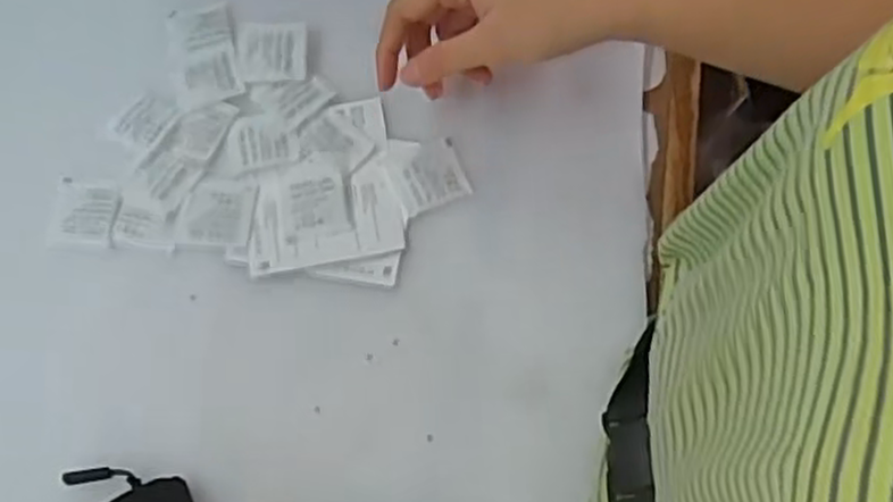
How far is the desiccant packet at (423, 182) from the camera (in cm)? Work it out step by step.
Edges: (393, 188), (460, 162)
Real size: about 4.2 cm
Size in the image = sqrt((460 - 393)^2 + (188 - 162)^2) = 72 px
Focal length: about 870 px
Depth = focal length * real size / size in the image = 870 * 4.2 / 72 = 50.8 cm
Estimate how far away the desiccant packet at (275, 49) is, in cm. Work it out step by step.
Edges: (236, 51), (306, 51)
Real size: about 4.4 cm
Size in the image = 306 - 236 = 70 px
Depth = focal length * real size / size in the image = 870 * 4.4 / 70 = 54.7 cm
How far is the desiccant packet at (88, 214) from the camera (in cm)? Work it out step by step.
Edges: (83, 180), (83, 250)
Real size: about 4.1 cm
Size in the image = 250 - 180 = 70 px
Depth = focal length * real size / size in the image = 870 * 4.1 / 70 = 51.0 cm
